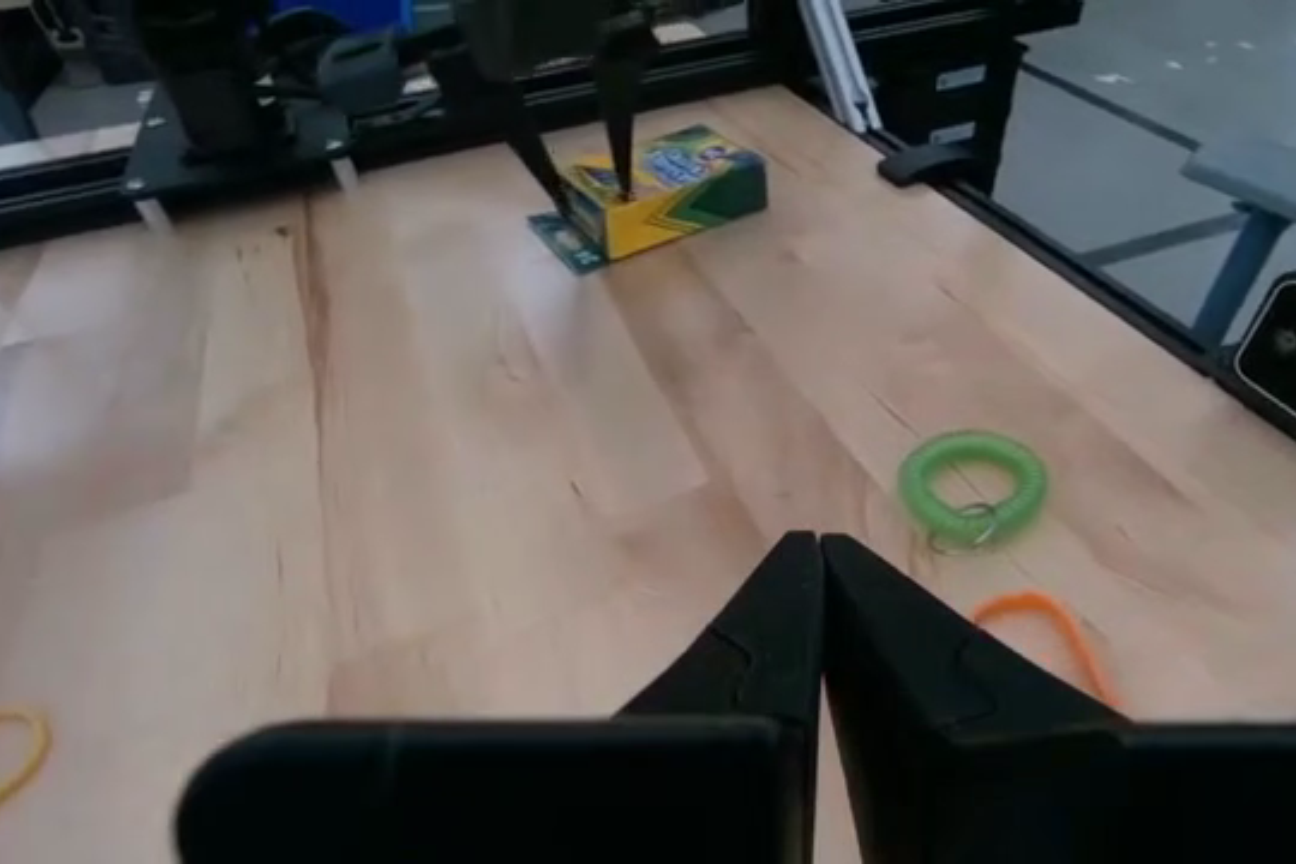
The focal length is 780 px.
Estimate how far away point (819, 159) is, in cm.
48.0
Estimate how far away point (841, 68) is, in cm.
51.1
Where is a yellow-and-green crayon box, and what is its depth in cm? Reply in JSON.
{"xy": [699, 178], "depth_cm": 40.8}
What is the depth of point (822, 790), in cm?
20.1
